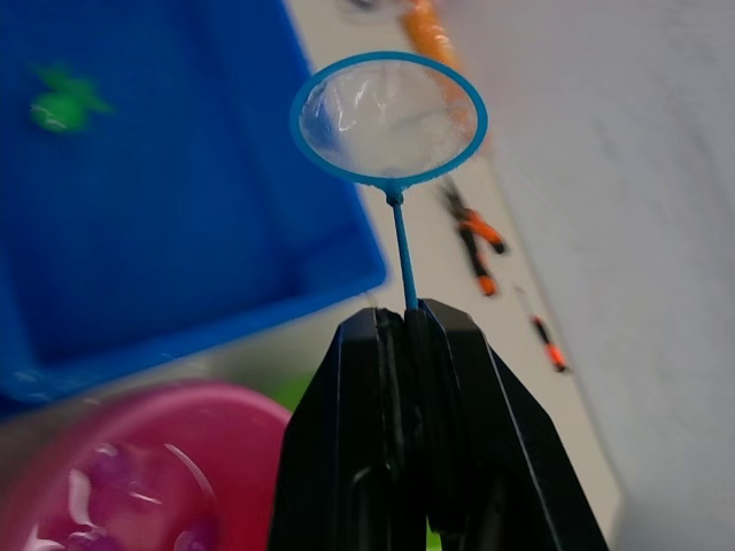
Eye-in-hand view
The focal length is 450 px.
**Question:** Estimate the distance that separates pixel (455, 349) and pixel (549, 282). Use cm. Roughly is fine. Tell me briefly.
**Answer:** Close to 66 cm.

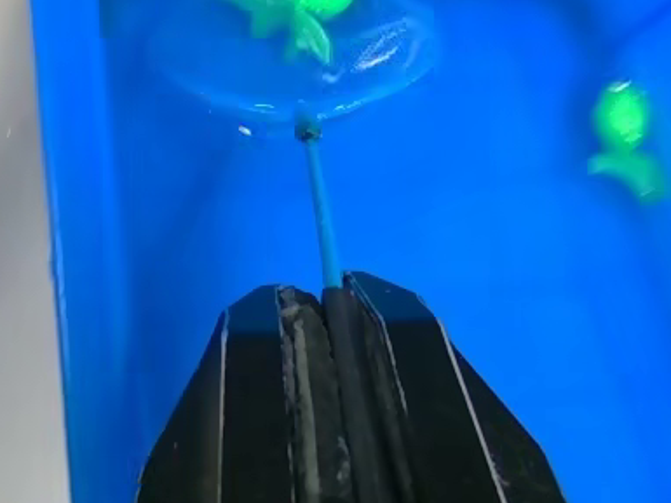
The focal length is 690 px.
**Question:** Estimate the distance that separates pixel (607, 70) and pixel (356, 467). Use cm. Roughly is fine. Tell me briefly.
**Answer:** Close to 22 cm.

